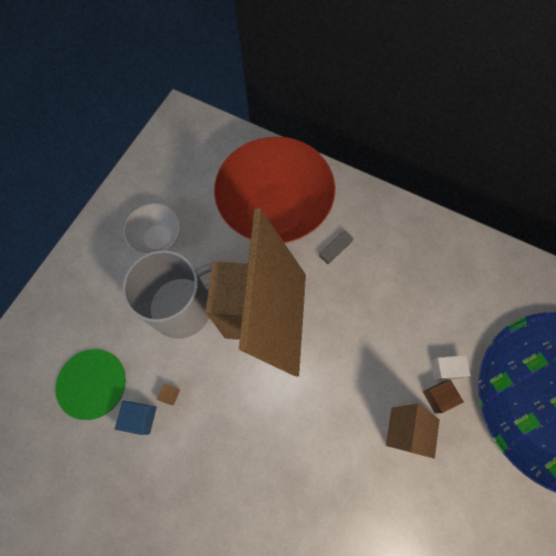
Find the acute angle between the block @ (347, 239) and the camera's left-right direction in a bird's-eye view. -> Approximately 44°.
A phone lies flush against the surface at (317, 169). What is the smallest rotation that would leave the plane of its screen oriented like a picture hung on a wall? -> Approximately 31°.
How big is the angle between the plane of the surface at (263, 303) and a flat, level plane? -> Approximately 74°.
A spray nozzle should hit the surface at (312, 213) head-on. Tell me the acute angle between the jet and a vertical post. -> Approximately 53°.
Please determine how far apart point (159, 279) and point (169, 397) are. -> Approximately 15.9 centimeters.
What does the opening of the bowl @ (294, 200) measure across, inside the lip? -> Approximately 16.4 centimeters.
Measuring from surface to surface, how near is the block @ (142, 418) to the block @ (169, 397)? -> Approximately 0.8 centimeters.
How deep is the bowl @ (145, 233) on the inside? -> Approximately 2.9 centimeters.
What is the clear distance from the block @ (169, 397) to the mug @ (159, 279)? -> Approximately 6.2 centimeters.
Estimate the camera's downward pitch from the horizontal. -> Approximately 71°.
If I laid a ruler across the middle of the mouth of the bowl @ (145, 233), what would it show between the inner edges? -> Approximately 7.6 centimeters.
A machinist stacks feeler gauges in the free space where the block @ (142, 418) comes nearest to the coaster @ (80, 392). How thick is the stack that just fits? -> Approximately 1.5 centimeters.
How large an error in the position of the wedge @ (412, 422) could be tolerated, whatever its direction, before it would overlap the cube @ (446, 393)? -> Approximately 0.6 centimeters.
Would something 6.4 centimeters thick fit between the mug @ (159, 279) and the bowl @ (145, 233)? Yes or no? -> No.
